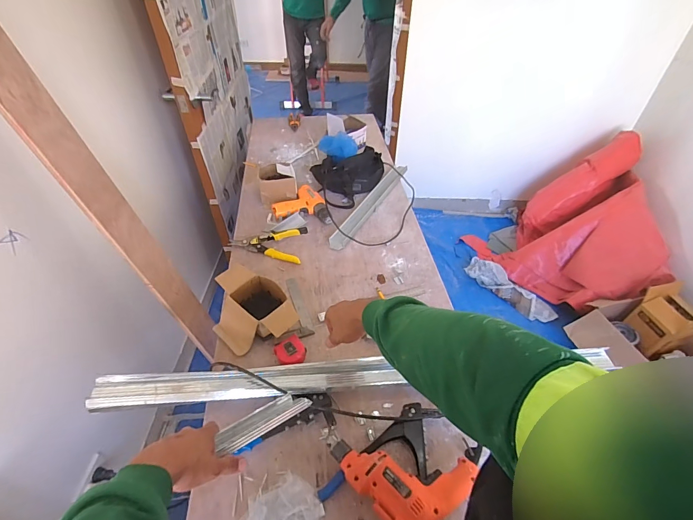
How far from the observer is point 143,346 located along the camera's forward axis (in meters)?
1.245

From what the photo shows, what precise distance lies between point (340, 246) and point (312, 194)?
23.4cm

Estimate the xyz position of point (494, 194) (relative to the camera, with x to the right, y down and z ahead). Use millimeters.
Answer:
(929, -411, 2241)

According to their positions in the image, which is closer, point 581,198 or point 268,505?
point 268,505

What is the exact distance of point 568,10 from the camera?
1.641 meters

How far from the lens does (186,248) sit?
1507mm

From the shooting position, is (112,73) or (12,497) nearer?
(12,497)

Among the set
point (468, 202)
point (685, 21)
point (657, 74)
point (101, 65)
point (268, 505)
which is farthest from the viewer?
point (468, 202)

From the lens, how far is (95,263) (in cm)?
98.1

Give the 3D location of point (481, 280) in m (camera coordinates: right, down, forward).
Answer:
(0.690, 0.104, 1.820)

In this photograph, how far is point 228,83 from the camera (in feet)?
4.880

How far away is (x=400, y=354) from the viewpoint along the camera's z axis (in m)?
0.424

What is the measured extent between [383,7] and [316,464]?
239.6cm

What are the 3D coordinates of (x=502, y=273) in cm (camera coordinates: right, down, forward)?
(78.8, 6.8, 179.7)

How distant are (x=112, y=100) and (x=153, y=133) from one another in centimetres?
18.5

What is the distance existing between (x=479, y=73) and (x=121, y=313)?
2080 mm

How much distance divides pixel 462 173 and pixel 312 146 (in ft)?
4.017

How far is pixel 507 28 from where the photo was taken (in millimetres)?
1817

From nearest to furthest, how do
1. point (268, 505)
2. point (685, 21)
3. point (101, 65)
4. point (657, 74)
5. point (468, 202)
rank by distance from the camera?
point (268, 505) → point (101, 65) → point (685, 21) → point (657, 74) → point (468, 202)

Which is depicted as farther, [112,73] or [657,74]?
[657,74]

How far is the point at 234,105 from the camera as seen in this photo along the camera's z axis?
156.4 centimetres

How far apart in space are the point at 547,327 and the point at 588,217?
0.566 m

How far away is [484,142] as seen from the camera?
2188 mm
